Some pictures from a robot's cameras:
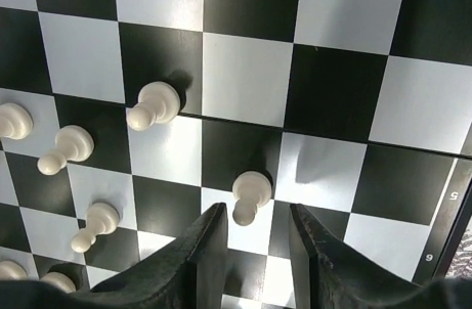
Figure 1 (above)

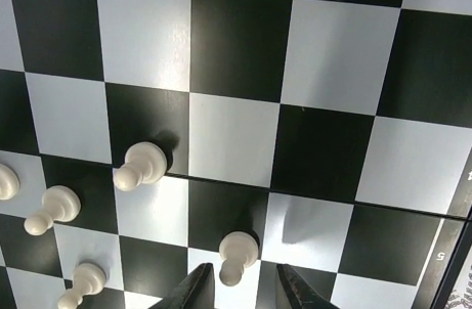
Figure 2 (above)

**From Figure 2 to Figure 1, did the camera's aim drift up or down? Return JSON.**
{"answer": "down"}

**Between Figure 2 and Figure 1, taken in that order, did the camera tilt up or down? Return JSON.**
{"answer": "down"}

